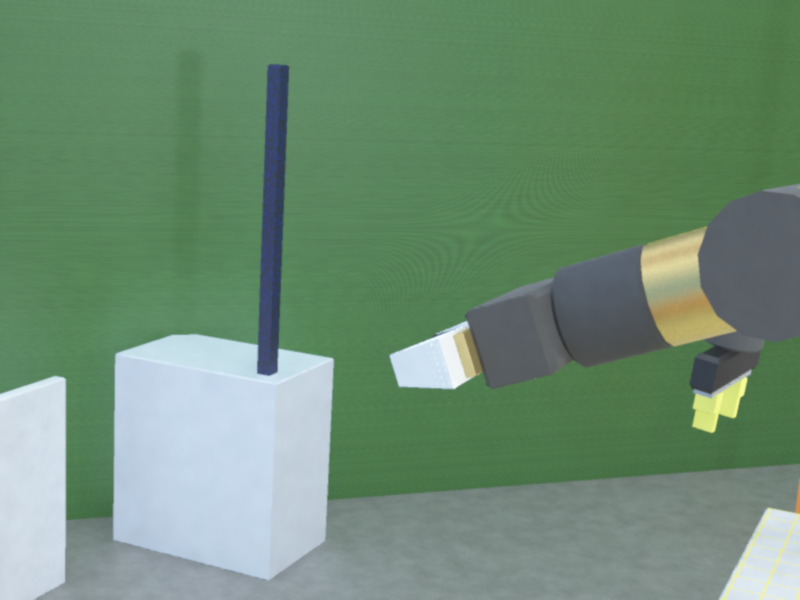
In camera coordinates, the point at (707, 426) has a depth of 4.6 feet.
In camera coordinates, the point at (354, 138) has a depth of 11.5 feet.
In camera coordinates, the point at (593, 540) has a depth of 11.5 feet.
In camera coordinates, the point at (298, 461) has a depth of 10.5 feet.
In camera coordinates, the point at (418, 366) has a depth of 2.2 feet.
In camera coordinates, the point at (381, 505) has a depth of 12.1 feet.
